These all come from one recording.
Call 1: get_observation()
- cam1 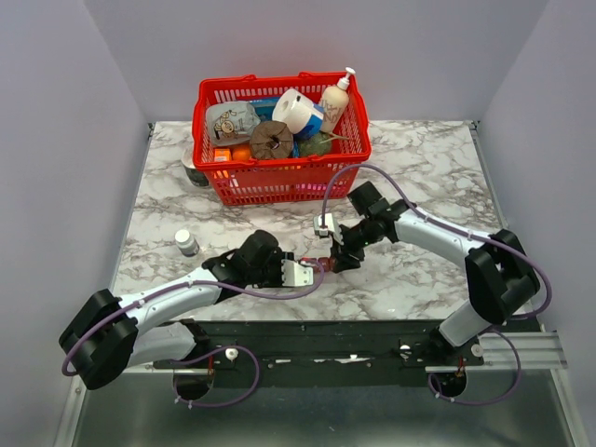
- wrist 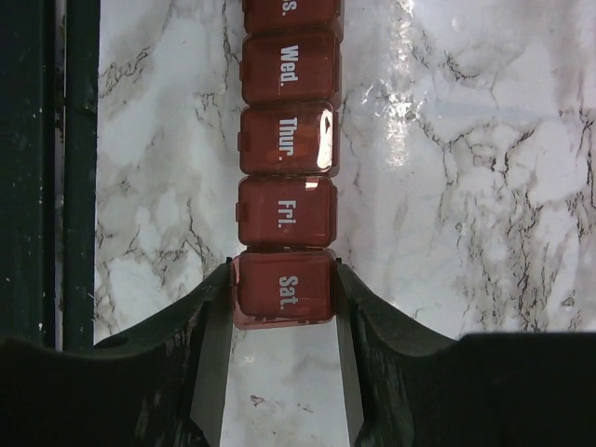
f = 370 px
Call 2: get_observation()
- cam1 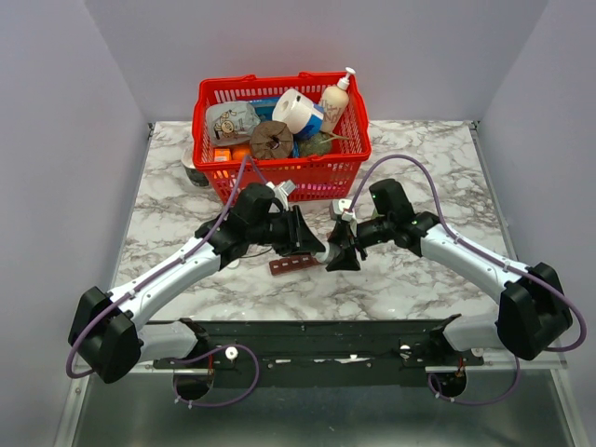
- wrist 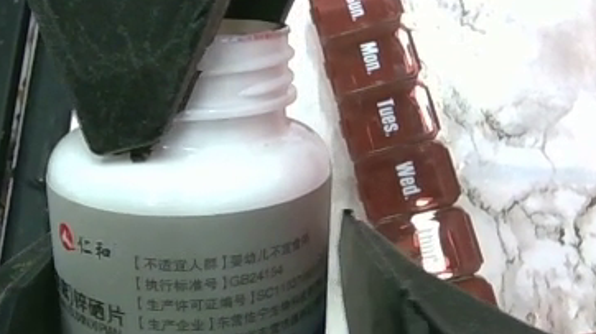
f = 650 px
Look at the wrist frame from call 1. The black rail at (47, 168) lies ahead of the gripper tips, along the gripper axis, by 9.6 centimeters.
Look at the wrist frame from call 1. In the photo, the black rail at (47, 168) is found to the left of the gripper.
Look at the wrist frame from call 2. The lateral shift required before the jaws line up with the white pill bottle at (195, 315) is 0.1 centimeters to the left.
